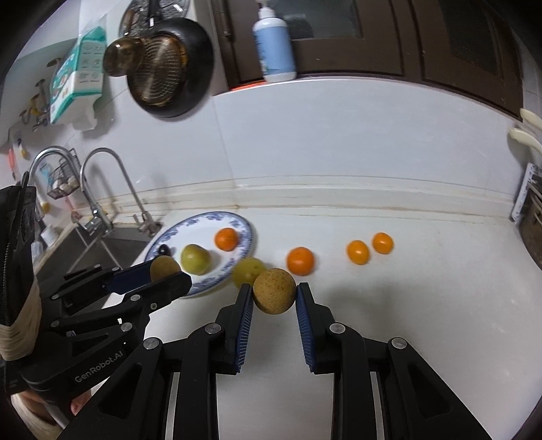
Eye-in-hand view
If the faucet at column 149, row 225 should be pushed toward the tiny orange at column 300, row 260, do the fingers go on its right or left side in the camera image? Left.
Sorting the faucet and the yellow-green fruit at column 273, row 287 by pixel x in descending order, which comes first, the faucet or the yellow-green fruit at column 273, row 287? The yellow-green fruit.
A shout from the camera bounces off each object. Which of the tiny orange at column 300, row 260 or the faucet sends its echo back quicker? The tiny orange.
